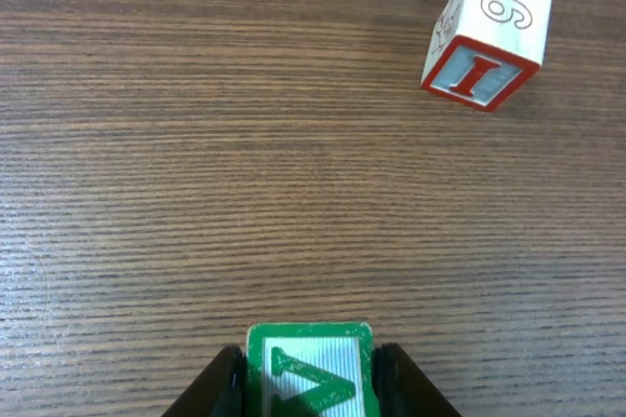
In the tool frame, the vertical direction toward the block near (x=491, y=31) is up.
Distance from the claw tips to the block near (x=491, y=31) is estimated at 11 cm.
